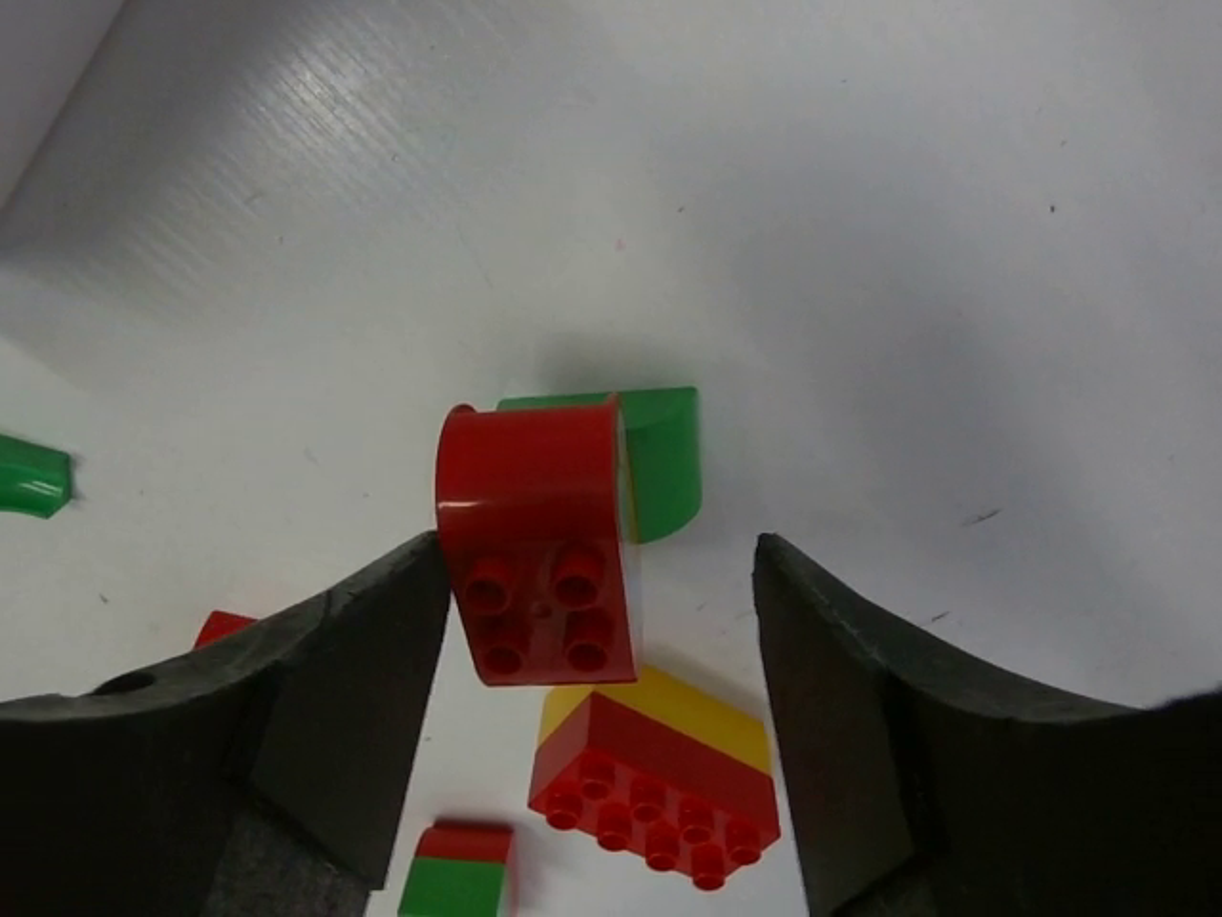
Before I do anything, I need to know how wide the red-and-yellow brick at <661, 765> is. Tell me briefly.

About 0.05 m.

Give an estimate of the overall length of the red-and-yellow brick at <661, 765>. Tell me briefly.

0.07 m, roughly.

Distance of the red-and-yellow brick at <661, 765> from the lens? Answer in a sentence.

It's 0.20 m away.

